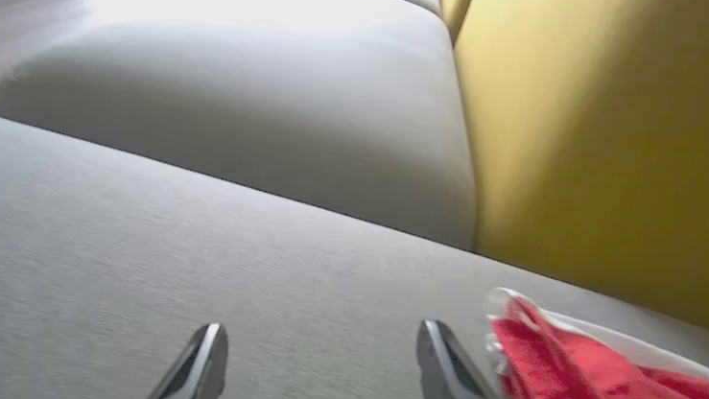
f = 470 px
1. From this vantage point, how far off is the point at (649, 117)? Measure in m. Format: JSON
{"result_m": 0.431}
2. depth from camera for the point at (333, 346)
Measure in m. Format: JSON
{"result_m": 0.240}
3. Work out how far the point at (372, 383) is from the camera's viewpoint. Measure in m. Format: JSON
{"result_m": 0.226}
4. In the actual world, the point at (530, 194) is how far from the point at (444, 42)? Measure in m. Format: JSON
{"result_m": 0.751}
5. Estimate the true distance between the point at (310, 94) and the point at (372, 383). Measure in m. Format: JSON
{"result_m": 0.461}
